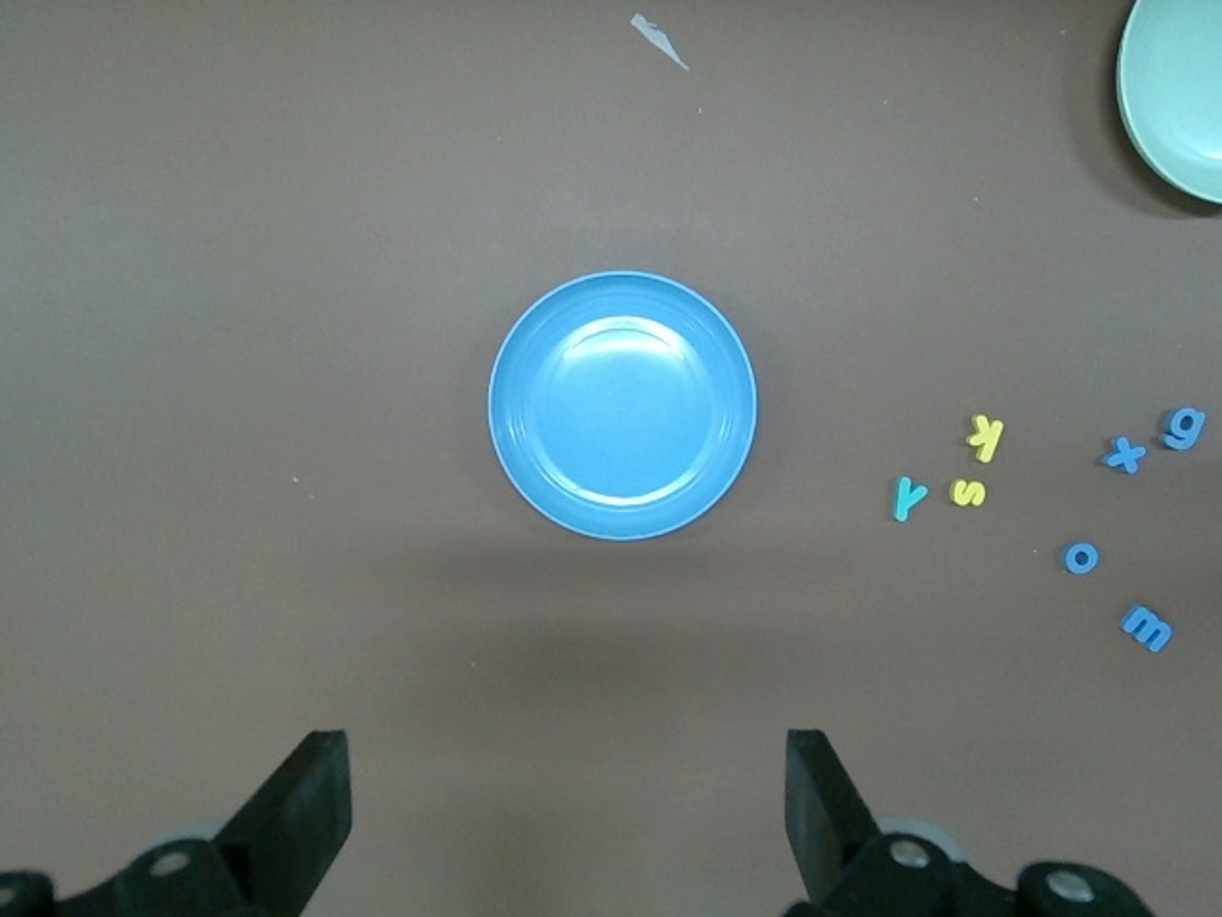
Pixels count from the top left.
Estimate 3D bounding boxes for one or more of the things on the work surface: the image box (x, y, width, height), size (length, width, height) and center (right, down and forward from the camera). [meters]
1. blue plate: [489, 271, 267, 270]; [0.193, 0.192, 0.020]; [0.008, -0.038, 0.559] m

